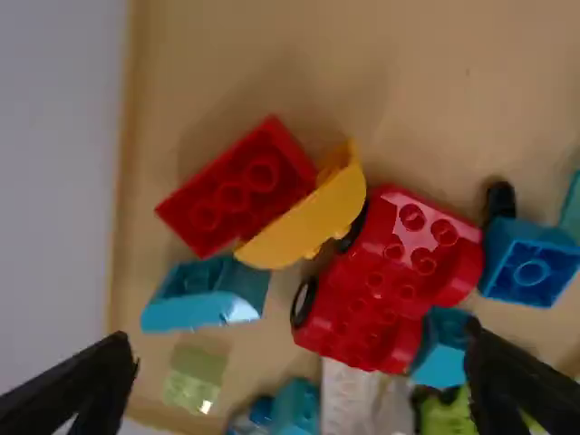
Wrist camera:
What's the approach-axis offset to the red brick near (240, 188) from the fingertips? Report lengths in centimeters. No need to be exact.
6 centimeters
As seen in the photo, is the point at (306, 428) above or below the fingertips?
below
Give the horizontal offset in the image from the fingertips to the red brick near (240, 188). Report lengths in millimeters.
left by 24 millimeters
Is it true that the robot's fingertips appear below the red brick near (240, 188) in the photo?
yes
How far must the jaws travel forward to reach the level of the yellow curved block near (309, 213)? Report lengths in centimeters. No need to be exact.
6 centimeters
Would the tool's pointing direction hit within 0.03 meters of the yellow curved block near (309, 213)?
yes
